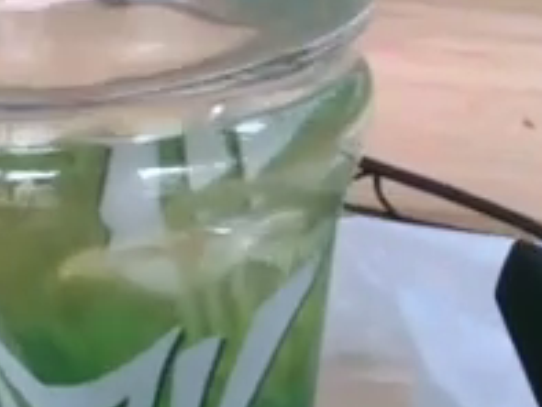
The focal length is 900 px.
Operator: How much distance separates the camera from the spot at x=510, y=15? Answer in meters. A rough figure will do.
Robot: 0.40
Operator: How far into the scene is the spot at x=105, y=17, counting from the camera? Answer in meters. A rough figure will do.
Robot: 0.08
Operator: Tell me how far into the scene the spot at x=532, y=303 sits, measured from the camera. Answer in meters. A rough figure will do.
Robot: 0.12
